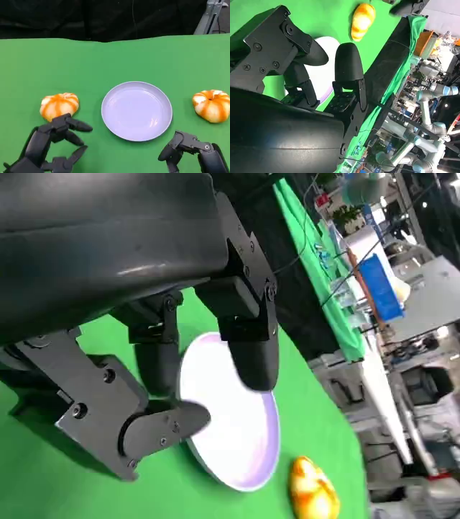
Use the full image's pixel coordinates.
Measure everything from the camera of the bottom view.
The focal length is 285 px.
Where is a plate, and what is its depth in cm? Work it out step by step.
Pixel: (240, 443)
Edge pixels: (216, 331), (244, 492)
Apparent size = √((244 − 216)² + (492 − 331)²) = 163 px
Actual size ≈ 19.7 cm
Distance from the camera = focal length × actual size ÷ apparent size = 285 × 19.7 ÷ 163 = 34.4 cm
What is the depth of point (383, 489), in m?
2.736
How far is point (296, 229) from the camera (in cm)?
84.4
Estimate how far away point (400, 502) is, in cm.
224.4
